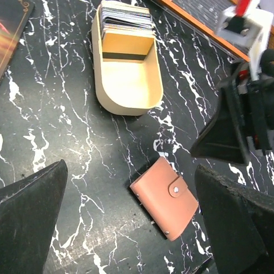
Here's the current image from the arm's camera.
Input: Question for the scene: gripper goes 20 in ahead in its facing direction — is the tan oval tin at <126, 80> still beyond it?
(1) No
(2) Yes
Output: (1) No
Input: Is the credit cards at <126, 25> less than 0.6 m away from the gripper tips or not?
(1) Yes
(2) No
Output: (1) Yes
